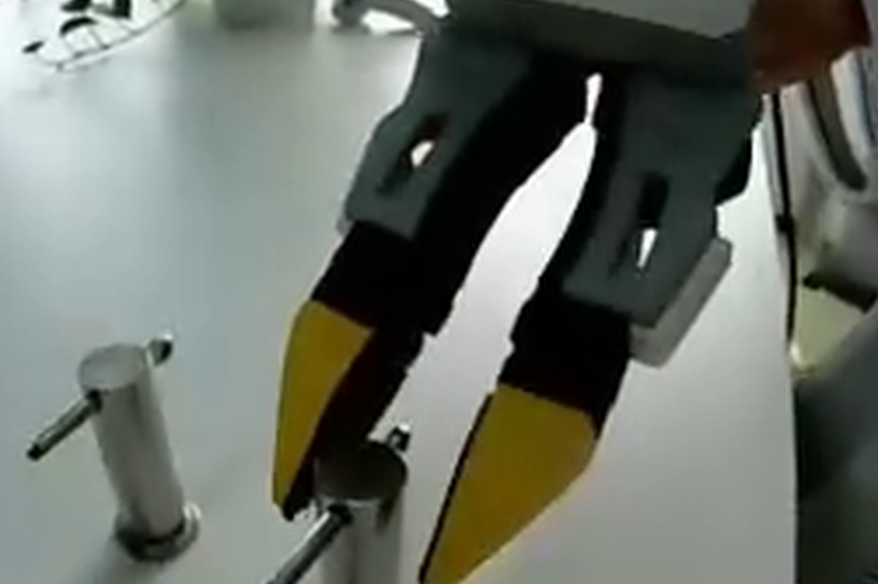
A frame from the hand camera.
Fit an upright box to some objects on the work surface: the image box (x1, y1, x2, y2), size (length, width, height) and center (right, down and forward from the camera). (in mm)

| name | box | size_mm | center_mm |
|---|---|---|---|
| metal cylinder with pin | [28, 336, 199, 563] | [41, 18, 64] | [-86, 48, 184] |

